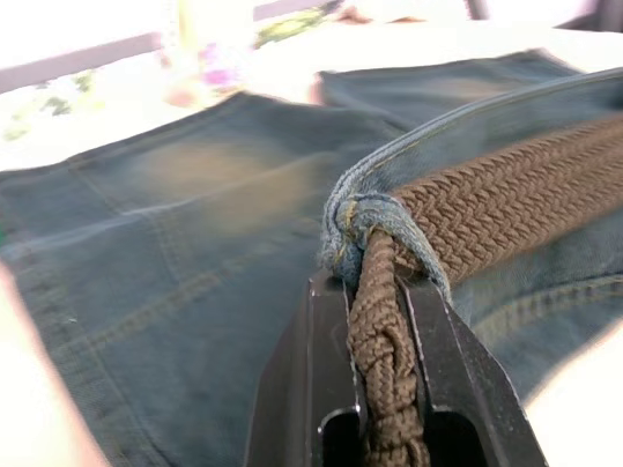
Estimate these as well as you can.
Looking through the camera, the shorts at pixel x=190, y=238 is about 27.2 cm away.
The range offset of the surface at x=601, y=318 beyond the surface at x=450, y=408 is 11.7 cm.
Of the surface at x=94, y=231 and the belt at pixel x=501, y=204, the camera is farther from the surface at x=94, y=231.
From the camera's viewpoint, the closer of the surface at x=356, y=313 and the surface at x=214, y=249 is the surface at x=356, y=313.
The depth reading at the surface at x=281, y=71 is 55.0 cm.
